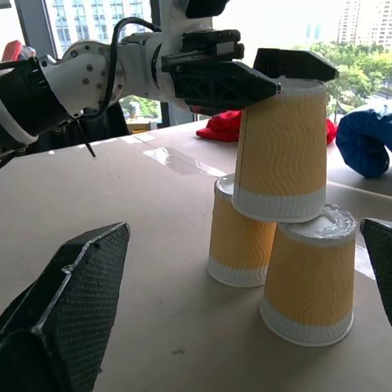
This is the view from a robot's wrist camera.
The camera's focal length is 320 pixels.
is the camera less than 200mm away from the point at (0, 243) no
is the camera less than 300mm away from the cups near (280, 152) yes
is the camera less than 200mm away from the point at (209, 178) no
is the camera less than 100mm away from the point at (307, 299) no
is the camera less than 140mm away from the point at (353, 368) no
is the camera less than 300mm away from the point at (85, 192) no
